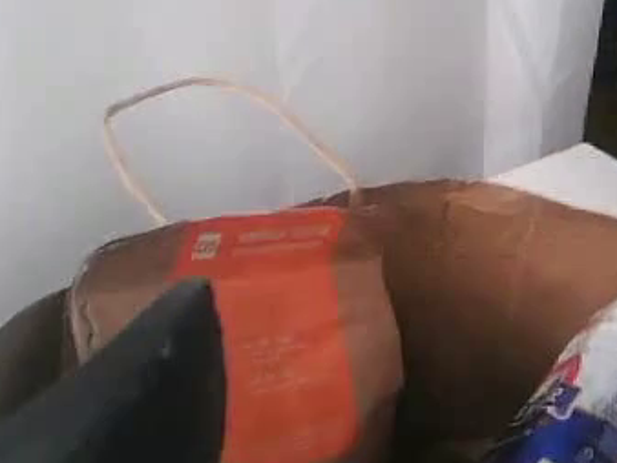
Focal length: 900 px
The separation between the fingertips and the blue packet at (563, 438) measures 0.176 meters.
